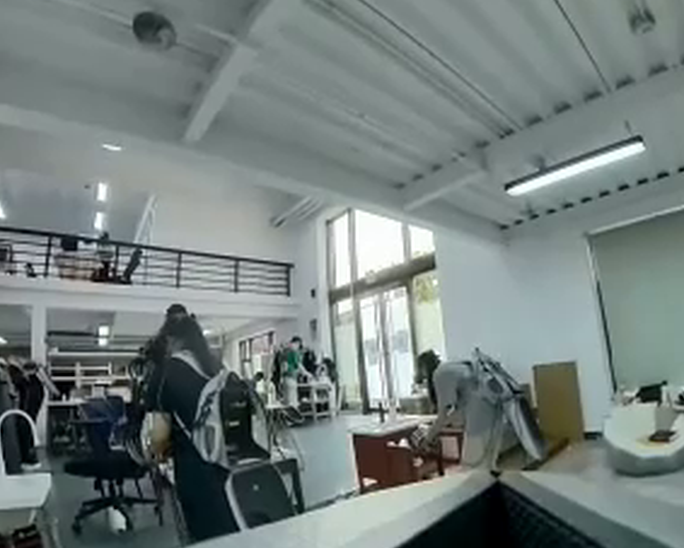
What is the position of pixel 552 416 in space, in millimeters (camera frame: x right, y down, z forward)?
(2470, 1800, 3761)

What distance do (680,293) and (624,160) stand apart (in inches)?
65.83

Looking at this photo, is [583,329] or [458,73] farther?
[583,329]

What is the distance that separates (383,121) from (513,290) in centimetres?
296.7

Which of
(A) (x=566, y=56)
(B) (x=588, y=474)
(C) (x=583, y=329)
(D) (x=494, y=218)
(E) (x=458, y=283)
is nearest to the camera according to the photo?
(A) (x=566, y=56)

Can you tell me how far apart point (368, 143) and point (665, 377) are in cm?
390.6

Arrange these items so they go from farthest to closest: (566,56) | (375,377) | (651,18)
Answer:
(375,377)
(566,56)
(651,18)

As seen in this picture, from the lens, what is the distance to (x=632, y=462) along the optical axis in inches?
82.23

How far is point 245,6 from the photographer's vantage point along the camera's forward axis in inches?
65.46

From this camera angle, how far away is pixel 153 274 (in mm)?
7276

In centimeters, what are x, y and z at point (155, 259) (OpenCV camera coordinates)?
(-356.9, -29.2, 731.3)

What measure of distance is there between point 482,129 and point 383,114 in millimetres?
748

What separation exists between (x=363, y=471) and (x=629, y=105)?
3266 mm

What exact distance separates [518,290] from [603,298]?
111.3cm

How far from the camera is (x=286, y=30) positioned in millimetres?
1807

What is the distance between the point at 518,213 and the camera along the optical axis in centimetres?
406.1

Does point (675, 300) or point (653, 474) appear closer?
point (653, 474)

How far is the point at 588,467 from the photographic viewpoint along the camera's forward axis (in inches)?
101.24

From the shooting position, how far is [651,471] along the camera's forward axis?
1.948 metres

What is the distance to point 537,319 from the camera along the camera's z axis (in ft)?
13.329

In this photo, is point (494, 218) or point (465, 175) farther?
point (494, 218)

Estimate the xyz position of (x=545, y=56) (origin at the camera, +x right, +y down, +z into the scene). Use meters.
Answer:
(1.067, -1.320, 1.743)

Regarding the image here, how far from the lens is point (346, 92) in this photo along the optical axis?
2257 millimetres
